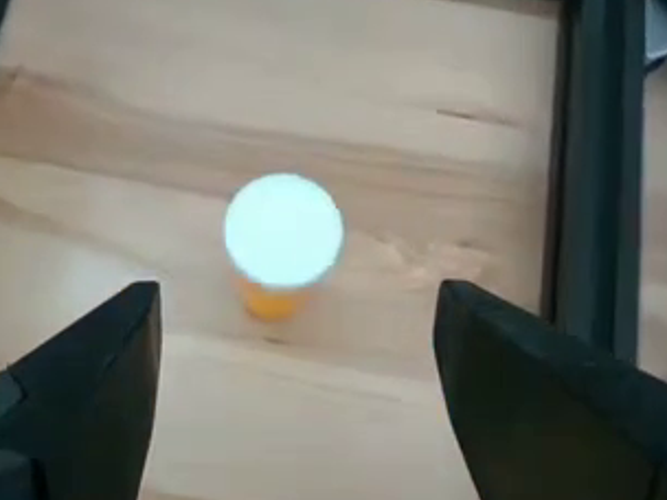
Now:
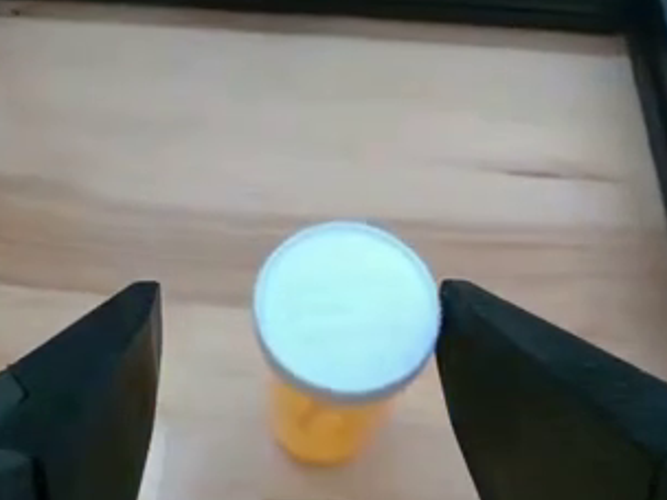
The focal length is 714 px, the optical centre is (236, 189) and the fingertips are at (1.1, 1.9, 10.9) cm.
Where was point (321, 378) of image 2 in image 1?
[264, 276]
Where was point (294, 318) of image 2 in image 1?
[249, 236]
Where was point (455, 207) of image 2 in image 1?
[395, 136]
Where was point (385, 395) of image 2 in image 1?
[309, 284]
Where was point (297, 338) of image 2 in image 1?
[253, 251]
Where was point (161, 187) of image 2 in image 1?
[171, 97]
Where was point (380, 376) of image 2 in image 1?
[307, 274]
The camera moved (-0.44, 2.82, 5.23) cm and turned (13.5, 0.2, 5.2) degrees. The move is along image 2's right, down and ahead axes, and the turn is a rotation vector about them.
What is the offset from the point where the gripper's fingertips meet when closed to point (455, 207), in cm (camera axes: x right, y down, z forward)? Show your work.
In image 1: (395, 136)
Lens distortion: small
With the camera's turn undone = (395, 136) rotated by (-13.5, -0.2, -5.2) degrees = (396, 291)
Parallax in y = 291 - 207 = 84 px
Pixels from centre = 291 - 189 = 102 px
Depth = (focal length * move down - pixels from centre * move ahead) / parallax = (714 * 2.82 - 102 * 5.23) / 84 = (2013.48 - 533.46) / 84 = 1480.02 / 84 = 17.6 cm
Right of the camera = (x - centre x) * depth / focal length = (455 - 236) * 17.6 / 714 = 5.4 cm
Down from the camera = (y - centre y) * depth / focal length = (207 - 189) * 17.6 / 714 = 0.4 cm
Offset = (right, down, depth) - fingertips = (5.4, 0.4, 17.6) - (1.1, 1.9, 10.9) = (4.3, -1.5, 6.7) cm
If I closed now, would that point be between the fingertips? no
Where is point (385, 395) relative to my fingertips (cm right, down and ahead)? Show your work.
In image 1: (309, 284)
Lens distortion: small
With the camera's turn undone = (309, 284) rotated by (-13.5, -0.2, -5.2) degrees = (328, 456)
Parallax in y = 456 - 395 = 61 px
Pixels from centre = 456 - 189 = 267 px
Depth = (focal length * move down - pixels from centre * move ahead) / parallax = (714 * 2.82 - 267 * 5.23) / 61 = (2013.48 - 1396.41) / 61 = 617.07 / 61 = 10.1 cm
Right of the camera = (x - centre x) * depth / focal length = (385 - 236) * 10.1 / 714 = 2.1 cm
Down from the camera = (y - centre y) * depth / focal length = (395 - 189) * 10.1 / 714 = 2.9 cm
Offset = (right, down, depth) - fingertips = (2.1, 2.9, 10.1) - (1.1, 1.9, 10.9) = (1.0, 1.0, -0.8) cm
If I closed now, would that point be between the fingertips? yes
